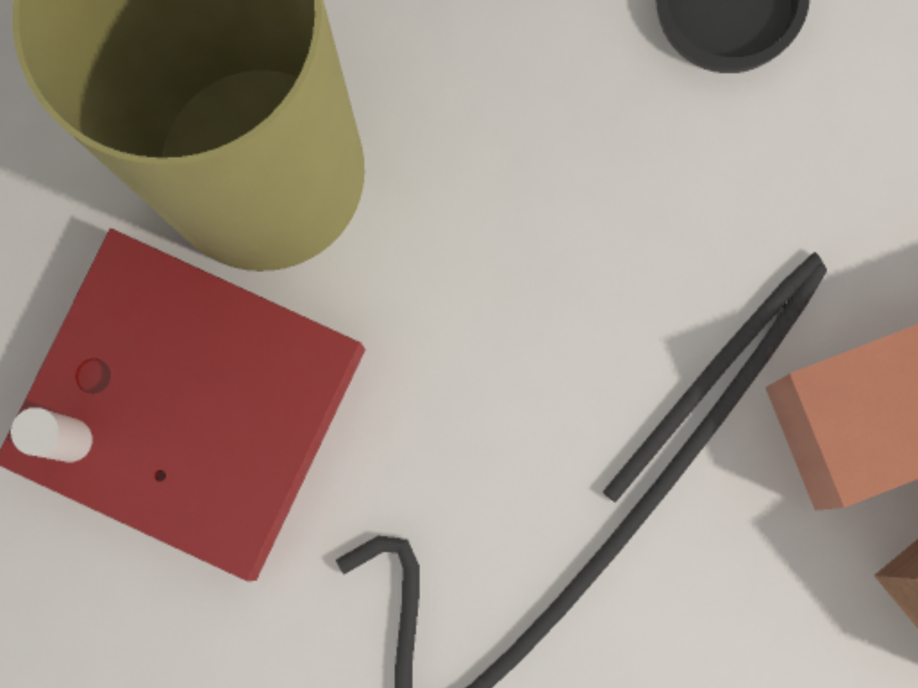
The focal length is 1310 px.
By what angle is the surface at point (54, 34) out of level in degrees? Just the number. 89
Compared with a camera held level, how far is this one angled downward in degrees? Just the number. 81
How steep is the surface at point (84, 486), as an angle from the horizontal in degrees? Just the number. 0
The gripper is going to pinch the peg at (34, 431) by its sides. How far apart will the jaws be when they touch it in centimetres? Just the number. 1.5
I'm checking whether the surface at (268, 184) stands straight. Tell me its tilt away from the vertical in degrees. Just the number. 1
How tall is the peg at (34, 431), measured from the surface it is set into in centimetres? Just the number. 3.5
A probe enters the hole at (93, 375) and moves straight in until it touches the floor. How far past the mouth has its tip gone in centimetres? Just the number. 0.4
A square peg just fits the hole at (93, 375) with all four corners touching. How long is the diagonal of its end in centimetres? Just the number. 1.2
